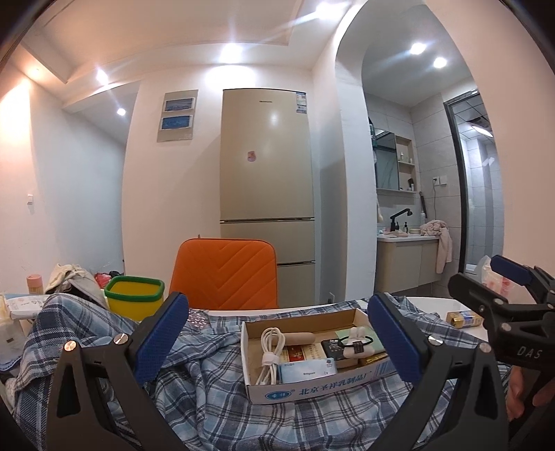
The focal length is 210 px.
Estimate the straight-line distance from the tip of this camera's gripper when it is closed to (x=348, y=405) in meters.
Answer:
0.22

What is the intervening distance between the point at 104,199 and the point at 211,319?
3253 mm

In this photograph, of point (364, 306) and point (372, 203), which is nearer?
point (364, 306)

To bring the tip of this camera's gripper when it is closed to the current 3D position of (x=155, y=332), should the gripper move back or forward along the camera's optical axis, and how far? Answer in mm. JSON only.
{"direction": "back", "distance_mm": 56}

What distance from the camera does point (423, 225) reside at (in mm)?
1680

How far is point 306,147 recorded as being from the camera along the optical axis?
1.18 m

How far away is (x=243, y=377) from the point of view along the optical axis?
0.26 metres

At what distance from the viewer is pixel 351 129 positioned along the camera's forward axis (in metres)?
1.30

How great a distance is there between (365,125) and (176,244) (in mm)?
1710

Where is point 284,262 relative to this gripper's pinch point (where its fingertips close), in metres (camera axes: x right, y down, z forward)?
(0.045, 0.137, 1.050)

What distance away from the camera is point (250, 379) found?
25.8cm

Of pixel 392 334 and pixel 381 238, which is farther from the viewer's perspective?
pixel 381 238

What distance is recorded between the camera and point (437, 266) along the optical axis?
4.830 feet

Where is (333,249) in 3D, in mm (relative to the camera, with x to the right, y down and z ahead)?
(424, 133, 1537)

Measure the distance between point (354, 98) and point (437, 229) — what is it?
1.28m

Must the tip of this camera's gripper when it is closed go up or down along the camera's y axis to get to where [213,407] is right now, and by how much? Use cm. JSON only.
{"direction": "down", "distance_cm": 18.6}

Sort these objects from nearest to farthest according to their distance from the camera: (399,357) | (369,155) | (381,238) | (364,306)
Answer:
(399,357), (364,306), (369,155), (381,238)

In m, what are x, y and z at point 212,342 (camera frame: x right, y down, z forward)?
(-0.114, 0.196, 0.329)

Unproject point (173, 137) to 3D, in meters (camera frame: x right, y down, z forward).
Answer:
(-0.863, -0.785, 1.513)

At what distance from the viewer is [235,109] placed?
3.596ft

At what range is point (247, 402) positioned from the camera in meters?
0.20

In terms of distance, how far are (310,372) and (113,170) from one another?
3759 millimetres

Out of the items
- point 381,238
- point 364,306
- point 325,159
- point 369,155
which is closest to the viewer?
point 364,306

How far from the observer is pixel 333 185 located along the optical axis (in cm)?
150.4

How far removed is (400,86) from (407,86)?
0.285 ft

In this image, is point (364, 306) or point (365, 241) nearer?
point (364, 306)

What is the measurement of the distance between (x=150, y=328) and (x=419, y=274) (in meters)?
1.88
